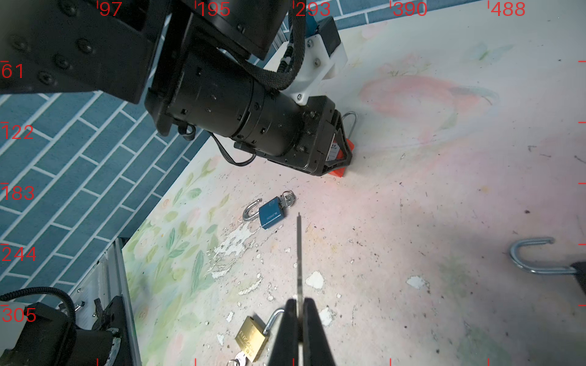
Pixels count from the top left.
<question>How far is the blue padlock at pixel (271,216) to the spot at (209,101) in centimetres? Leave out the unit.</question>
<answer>18</answer>
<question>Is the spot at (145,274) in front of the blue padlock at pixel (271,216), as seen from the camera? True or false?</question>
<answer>False.</answer>
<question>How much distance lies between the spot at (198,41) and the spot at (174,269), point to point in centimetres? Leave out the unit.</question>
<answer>36</answer>
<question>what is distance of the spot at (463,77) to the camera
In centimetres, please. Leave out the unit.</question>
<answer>26</answer>
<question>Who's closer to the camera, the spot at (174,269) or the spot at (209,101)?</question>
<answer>spot at (209,101)</answer>
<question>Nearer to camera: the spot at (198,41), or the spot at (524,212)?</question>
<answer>spot at (198,41)</answer>
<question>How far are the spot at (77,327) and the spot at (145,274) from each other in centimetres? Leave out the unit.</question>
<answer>11</answer>
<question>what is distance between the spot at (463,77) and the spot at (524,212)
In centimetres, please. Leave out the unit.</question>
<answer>18</answer>
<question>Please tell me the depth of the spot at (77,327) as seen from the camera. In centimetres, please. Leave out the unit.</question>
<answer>32</answer>
